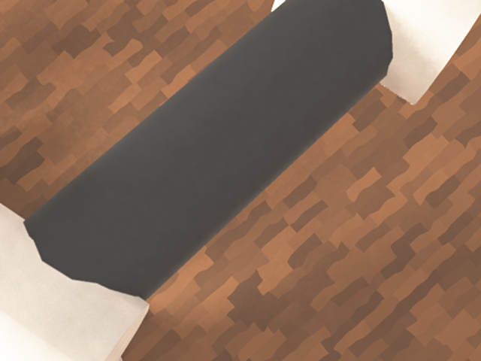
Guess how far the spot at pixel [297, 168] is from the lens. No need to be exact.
883 millimetres
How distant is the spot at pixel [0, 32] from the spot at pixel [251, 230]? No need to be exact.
306 millimetres
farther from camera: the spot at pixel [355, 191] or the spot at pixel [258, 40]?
The spot at pixel [355, 191]
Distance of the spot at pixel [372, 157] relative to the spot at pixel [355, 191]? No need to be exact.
36 millimetres
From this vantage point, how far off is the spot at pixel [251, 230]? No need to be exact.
875 millimetres
